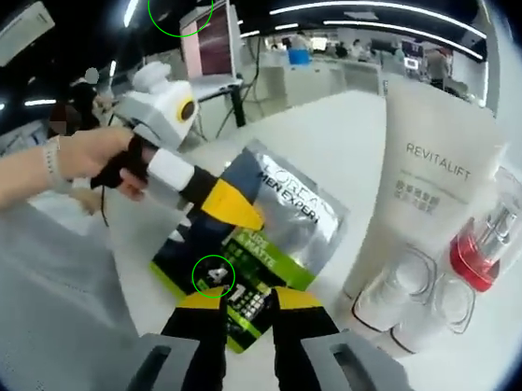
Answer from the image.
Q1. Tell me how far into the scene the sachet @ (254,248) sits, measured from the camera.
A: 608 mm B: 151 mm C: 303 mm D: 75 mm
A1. B

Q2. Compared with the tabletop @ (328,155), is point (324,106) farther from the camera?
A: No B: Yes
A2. B

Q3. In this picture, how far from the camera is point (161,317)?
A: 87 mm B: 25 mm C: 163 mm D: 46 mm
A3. C

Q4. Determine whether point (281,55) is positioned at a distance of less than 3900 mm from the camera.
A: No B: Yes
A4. B

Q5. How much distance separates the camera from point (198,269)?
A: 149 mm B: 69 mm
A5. A

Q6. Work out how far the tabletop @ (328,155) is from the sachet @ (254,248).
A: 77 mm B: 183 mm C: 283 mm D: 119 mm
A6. C

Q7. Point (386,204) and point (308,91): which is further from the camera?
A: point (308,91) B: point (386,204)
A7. A

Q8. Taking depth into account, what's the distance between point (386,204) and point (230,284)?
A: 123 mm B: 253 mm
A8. A

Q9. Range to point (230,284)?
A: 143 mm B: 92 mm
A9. A

